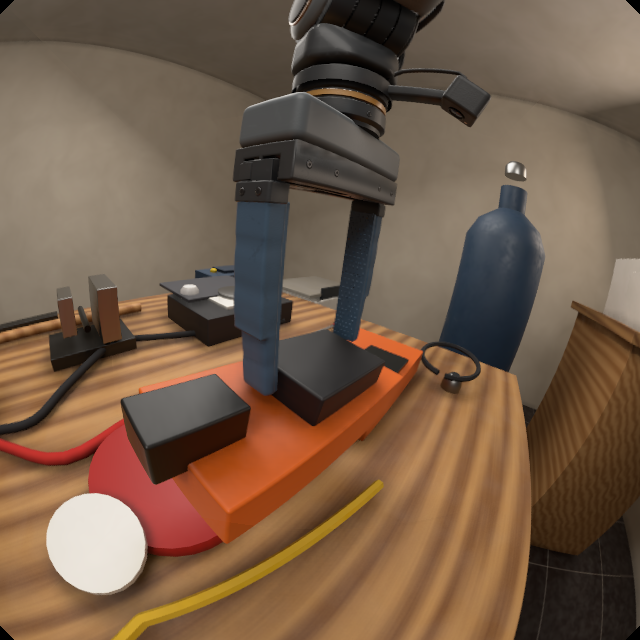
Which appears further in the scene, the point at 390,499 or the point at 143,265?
the point at 143,265

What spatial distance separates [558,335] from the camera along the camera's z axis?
1538 millimetres

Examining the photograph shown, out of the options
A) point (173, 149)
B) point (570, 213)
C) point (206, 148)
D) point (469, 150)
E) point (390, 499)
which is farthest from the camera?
point (206, 148)

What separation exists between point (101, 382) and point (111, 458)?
183 millimetres

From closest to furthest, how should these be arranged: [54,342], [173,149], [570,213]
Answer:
1. [54,342]
2. [570,213]
3. [173,149]

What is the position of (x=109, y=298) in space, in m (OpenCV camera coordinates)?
(-0.360, -0.037, 0.356)

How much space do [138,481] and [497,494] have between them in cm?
41.3

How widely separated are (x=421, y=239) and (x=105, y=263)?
109.20 inches

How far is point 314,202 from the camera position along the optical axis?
2610 mm

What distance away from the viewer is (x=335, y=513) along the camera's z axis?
0.652 feet

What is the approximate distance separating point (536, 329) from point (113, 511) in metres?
2.45

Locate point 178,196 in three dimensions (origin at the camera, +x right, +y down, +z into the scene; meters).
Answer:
(-1.381, -1.205, 2.158)

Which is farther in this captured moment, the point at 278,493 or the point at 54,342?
the point at 54,342

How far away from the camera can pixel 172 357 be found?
0.44 meters

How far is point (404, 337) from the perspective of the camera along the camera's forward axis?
2.416ft

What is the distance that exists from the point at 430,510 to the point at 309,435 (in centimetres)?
20.3

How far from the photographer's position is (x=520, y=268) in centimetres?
74.1

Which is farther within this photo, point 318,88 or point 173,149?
point 173,149

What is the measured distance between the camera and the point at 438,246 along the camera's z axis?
2.02m

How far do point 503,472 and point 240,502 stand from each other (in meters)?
0.37

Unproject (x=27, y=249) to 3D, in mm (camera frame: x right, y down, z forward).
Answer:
(-2275, -548, 1109)

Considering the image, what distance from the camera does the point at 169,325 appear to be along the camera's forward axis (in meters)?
0.56

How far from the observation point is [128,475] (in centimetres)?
18.5
